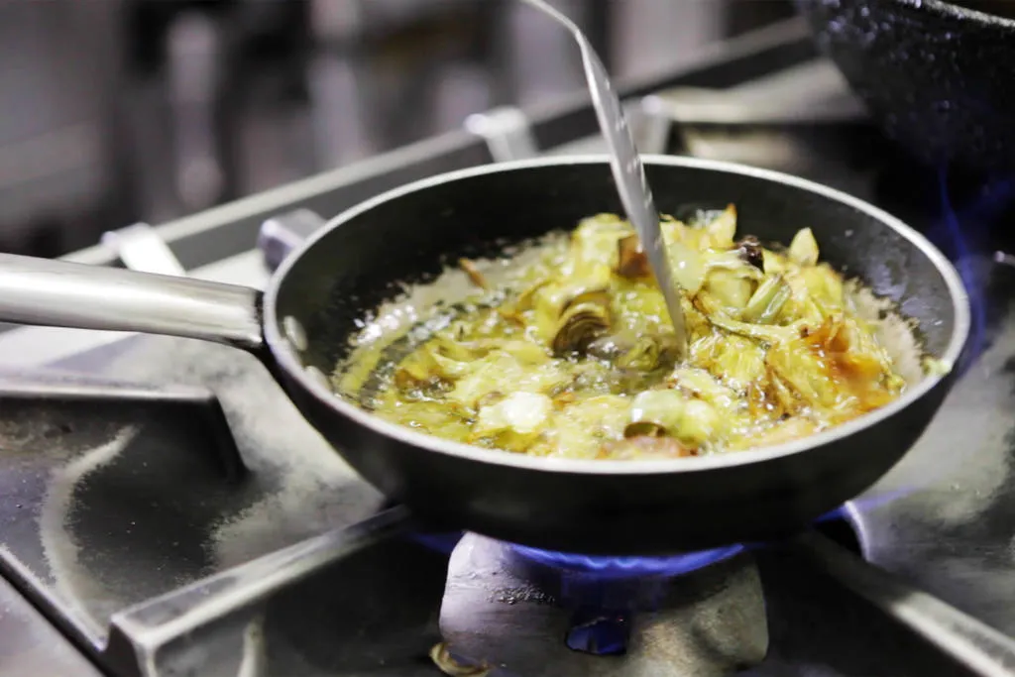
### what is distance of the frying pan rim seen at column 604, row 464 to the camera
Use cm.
51.8 cm

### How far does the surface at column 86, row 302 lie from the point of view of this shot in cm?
59.2 cm

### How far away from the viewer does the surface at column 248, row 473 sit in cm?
68.7 cm

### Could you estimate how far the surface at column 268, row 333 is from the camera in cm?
58.9 cm

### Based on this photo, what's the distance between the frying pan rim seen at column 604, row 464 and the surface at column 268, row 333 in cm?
14.9 cm

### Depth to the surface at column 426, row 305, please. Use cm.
75.2 cm

